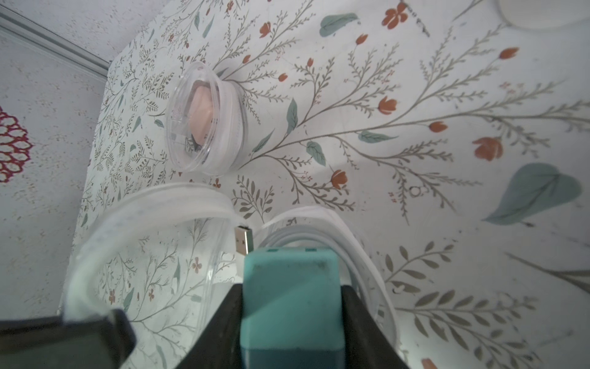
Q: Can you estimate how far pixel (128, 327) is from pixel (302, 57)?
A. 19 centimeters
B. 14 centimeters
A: A
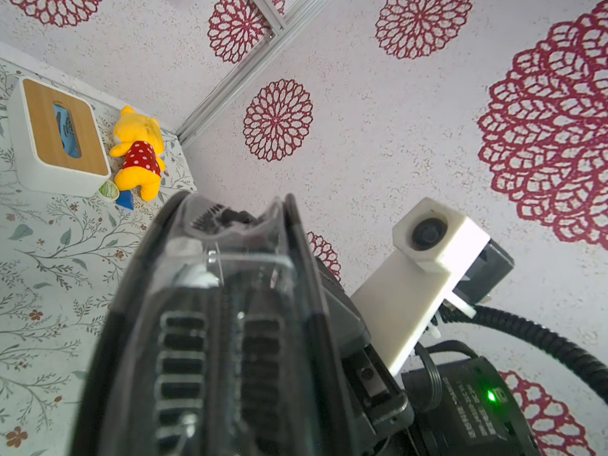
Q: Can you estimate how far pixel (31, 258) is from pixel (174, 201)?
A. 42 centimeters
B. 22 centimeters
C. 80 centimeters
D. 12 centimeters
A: A
